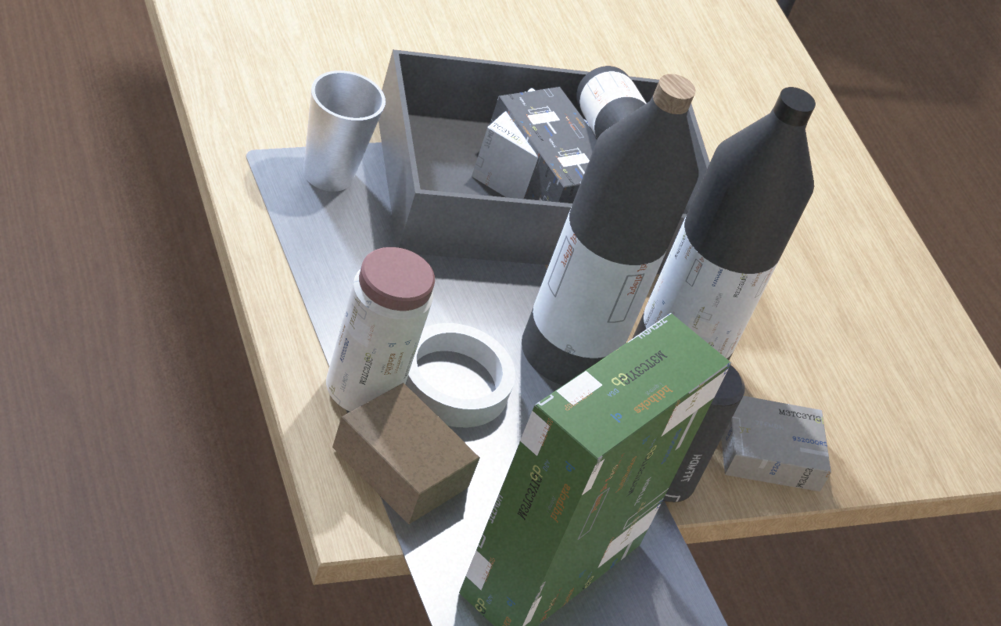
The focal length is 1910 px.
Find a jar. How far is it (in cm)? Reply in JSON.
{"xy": [380, 326], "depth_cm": 151.7}
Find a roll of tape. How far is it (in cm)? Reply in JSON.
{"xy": [476, 350], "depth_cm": 167.0}
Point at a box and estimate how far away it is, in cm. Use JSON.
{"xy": [776, 444], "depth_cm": 166.1}
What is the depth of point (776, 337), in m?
1.800
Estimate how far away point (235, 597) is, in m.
2.516
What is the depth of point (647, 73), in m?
2.037
